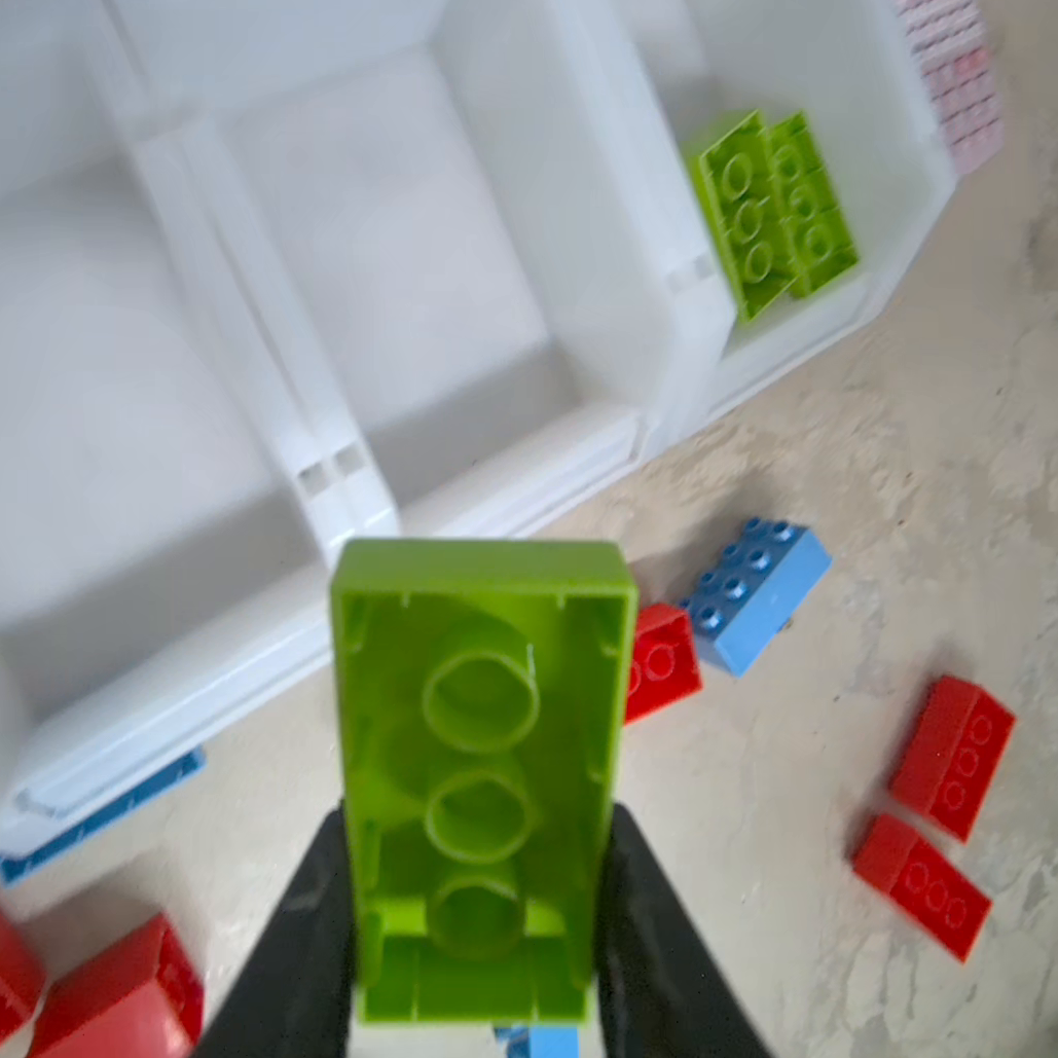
The width across the green lego located at column 480, row 634 works out to 1.2 in.
The physical length of the green lego located at column 480, row 634 comes to roughly 2.3 in.
As the crow flies, the blue brick located at column 748, row 596 to the green lego located at column 480, row 634 is 9.3 in.
